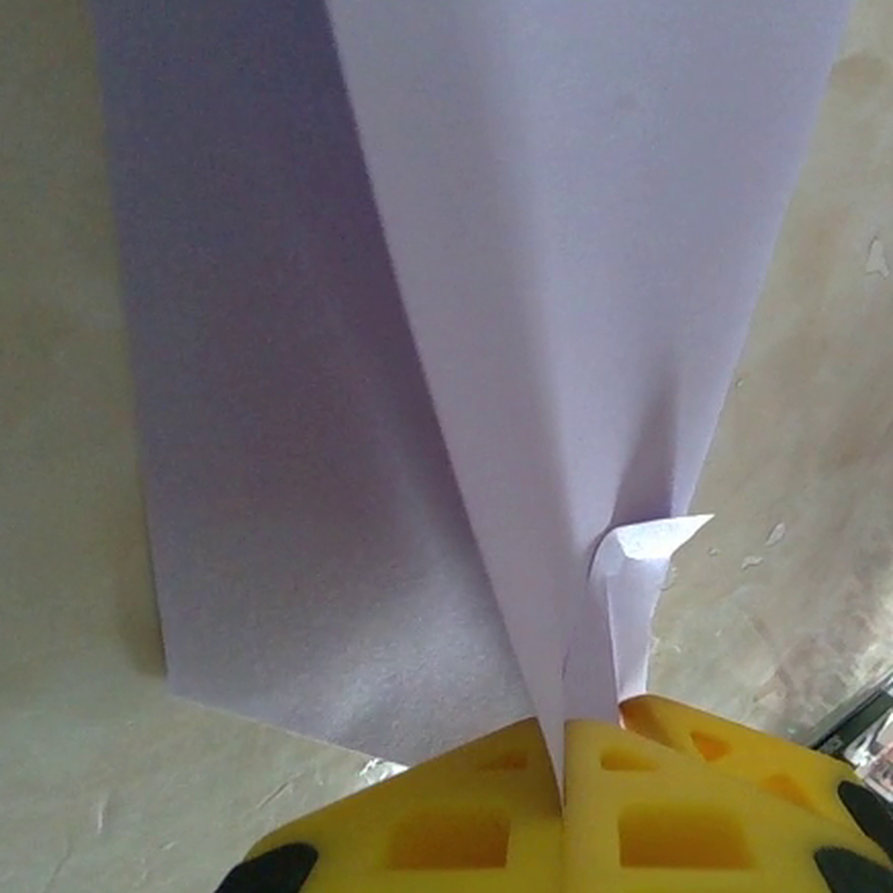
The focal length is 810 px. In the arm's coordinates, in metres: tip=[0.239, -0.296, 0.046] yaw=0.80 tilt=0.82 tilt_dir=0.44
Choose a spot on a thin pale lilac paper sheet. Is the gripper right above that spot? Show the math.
Thin pale lilac paper sheet: pixel (585, 133)
Where the gripper would land: (410, 618)
Offset right in the picture ≈ 0.033 m
Offset up in the picture ≈ 0.057 m
Picture right, in the arm's axes = (cos(yaw), sin(yaw)) = (cos(0.80), sin(0.80)) = (0.697, 0.717)
Picture up, in the arm's axes = (-sin(yaw), cos(yaw)) = (-0.717, 0.697)
Move = offset right · picture right + offset up · picture up = 0.033 · (0.697, 0.717) + 0.057 · (-0.717, 0.697) = (-0.018, 0.063) m
Target = tip + move = (0.239, -0.296) + (-0.018, 0.063) = (0.221, -0.233) m
Length of the move = √((-0.018)² + 0.063²) = 0.066 m
Lined up (within 0.02 m)? 0.066 ≥ 0.02, so no
